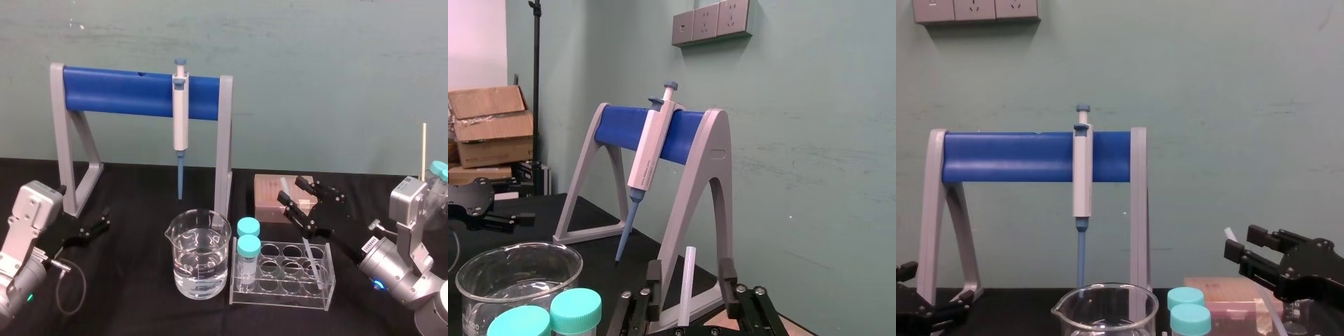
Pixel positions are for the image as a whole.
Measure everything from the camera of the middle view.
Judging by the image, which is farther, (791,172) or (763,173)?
(763,173)

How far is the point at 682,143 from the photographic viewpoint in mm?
346

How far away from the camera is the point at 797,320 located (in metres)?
0.649

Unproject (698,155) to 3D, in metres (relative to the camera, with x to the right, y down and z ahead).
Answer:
(0.027, -0.019, 0.309)

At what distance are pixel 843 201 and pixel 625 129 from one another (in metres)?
0.465

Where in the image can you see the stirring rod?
(686, 292)

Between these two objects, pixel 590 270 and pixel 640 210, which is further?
pixel 640 210

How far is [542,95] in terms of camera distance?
68.60 inches

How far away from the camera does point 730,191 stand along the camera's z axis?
357mm

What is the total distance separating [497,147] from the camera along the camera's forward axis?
1.629 metres

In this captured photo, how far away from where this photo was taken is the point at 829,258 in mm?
592

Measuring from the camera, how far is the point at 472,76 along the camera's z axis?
7.112ft

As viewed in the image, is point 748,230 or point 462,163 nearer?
point 748,230

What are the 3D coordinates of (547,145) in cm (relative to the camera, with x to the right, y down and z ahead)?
(-80.1, -16.7, 173.3)

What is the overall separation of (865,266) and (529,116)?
1.818 meters

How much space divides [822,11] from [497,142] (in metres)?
1.726

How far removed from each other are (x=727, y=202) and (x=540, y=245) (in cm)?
22.1

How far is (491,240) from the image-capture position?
0.508 meters
